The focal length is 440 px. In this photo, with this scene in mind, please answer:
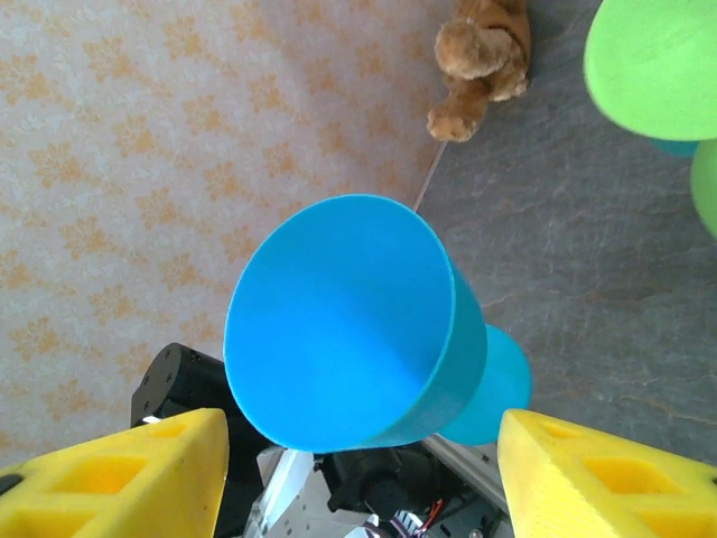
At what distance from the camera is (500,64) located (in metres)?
0.570

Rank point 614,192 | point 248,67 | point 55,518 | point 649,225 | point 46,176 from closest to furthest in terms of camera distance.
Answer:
1. point 55,518
2. point 649,225
3. point 614,192
4. point 46,176
5. point 248,67

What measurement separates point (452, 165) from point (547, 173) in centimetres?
17.7

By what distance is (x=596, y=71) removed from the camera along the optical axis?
13.1 centimetres

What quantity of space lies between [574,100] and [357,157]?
33.2 cm

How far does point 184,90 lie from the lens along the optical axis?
0.576 metres

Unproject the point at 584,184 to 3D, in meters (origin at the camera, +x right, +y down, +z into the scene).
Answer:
(0.255, -0.093, 0.501)

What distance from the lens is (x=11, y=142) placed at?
49.6 centimetres

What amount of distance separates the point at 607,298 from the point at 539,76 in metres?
0.354

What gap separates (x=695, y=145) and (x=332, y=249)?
0.215m

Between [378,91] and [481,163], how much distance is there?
8.62 inches

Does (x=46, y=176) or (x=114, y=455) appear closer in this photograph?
(x=114, y=455)

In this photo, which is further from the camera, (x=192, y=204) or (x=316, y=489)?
(x=192, y=204)

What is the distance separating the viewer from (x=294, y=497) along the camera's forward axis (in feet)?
1.629

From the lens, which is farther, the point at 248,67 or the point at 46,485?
the point at 248,67

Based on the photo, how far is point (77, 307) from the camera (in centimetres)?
56.6

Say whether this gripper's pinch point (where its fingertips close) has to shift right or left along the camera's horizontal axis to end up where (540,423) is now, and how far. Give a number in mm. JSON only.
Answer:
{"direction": "right", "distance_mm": 33}

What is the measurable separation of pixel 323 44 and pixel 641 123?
0.634m

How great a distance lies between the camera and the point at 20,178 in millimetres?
507

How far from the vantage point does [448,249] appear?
632mm

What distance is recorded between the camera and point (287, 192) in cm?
68.3

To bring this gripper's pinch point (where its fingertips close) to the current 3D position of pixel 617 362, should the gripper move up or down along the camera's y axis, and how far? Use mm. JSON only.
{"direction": "down", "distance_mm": 56}

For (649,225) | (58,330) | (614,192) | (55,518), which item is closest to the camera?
(55,518)

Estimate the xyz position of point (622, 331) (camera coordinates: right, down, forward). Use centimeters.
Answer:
(24.7, 6.3, 41.3)

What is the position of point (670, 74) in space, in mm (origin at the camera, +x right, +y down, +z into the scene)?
(82, -51, 115)

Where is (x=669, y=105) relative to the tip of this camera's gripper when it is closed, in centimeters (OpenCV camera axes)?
(7.9, -7.7, 1.9)

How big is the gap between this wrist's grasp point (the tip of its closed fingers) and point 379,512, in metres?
0.399
